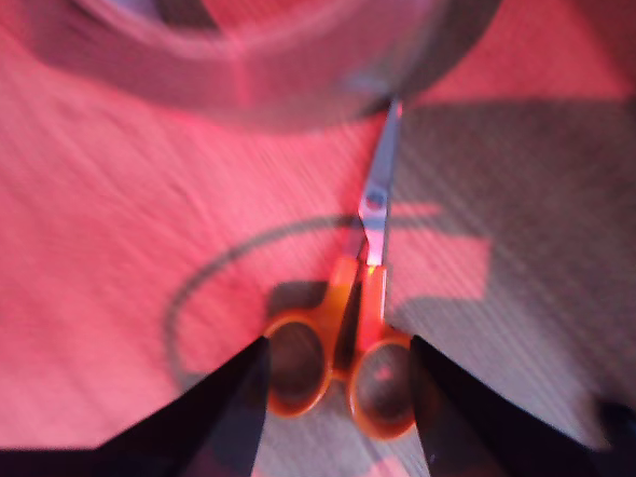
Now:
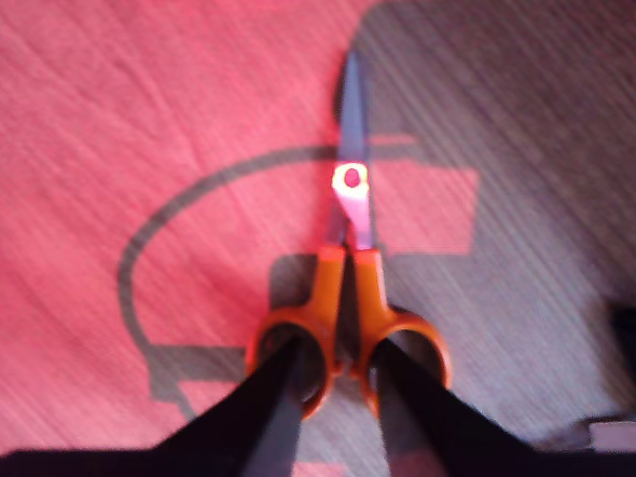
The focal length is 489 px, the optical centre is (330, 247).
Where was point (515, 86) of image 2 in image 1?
[501, 211]
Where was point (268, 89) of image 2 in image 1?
[296, 208]
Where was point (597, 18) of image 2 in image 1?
[566, 159]
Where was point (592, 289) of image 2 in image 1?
[579, 386]
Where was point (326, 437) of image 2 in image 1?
out of view
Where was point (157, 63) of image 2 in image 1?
[206, 187]
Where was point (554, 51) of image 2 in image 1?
[531, 184]
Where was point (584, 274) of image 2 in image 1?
[571, 372]
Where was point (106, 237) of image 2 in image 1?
[150, 330]
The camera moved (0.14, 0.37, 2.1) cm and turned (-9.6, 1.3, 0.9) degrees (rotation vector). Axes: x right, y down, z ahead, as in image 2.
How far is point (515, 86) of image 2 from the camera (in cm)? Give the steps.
In image 1: (501, 211)
Lens distortion: small
Without the rotation = (501, 211) rotated by (9.6, -1.3, -0.9) degrees = (492, 125)
Shift in y = 125 - 86 = 39 px
Pixels from centre = 125 - 247 = -122 px
Depth = (focal length × move down - pixels from centre × move ahead) / shift = (489 × 0.37 - (-122) × 2.1) / 39 = (180.93 - (-256.2)) / 39 = 437.13 / 39 = 11.2 cm
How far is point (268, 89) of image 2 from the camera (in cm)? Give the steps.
In image 1: (296, 208)
Lens distortion: small
Without the rotation = (296, 208) rotated by (9.6, -1.3, -0.9) degrees = (282, 124)
Shift in y = 124 - 89 = 35 px
Pixels from centre = 124 - 247 = -123 px
Depth = (focal length × move down - pixels from centre × move ahead) / shift = (489 × 0.37 - (-123) × 2.1) / 35 = (180.93 - (-258.3)) / 35 = 439.23 / 35 = 12.5 cm
